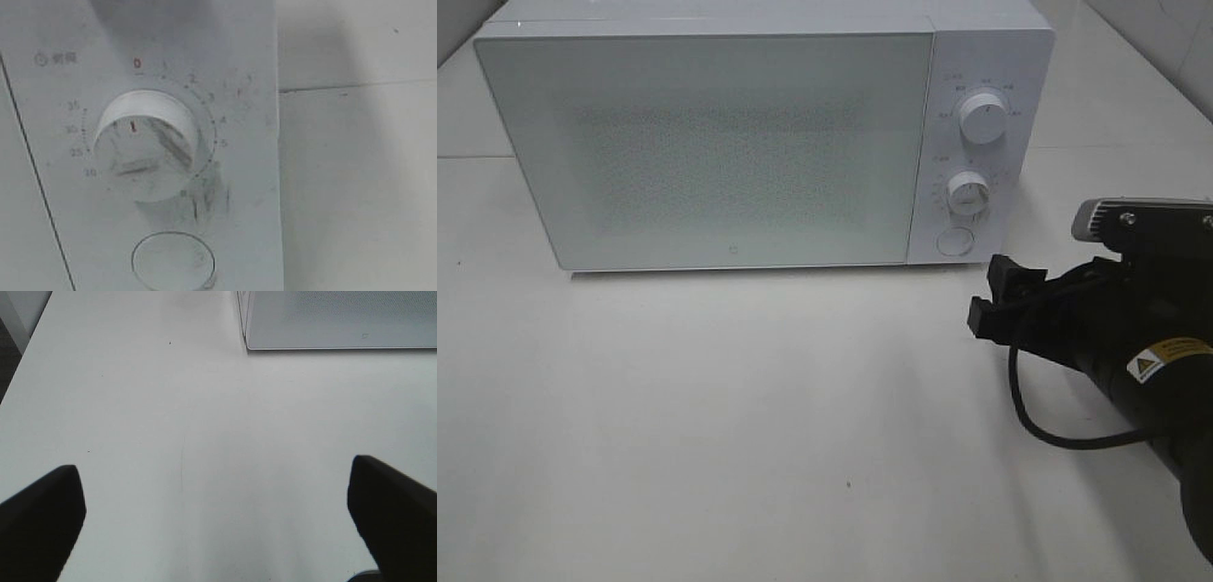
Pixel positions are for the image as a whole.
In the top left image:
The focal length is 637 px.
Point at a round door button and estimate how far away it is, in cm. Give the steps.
Position in the image: (169, 263)
Edge pixels: (132, 263), (213, 263)
Size in the image = 213 - 132 = 81 px
True size ≈ 3.5 cm
Distance = focal length * true size / size in the image = 637 * 3.5 / 81 = 27.5 cm
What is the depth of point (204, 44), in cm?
21.4
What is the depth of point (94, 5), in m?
0.207
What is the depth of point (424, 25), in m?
0.583
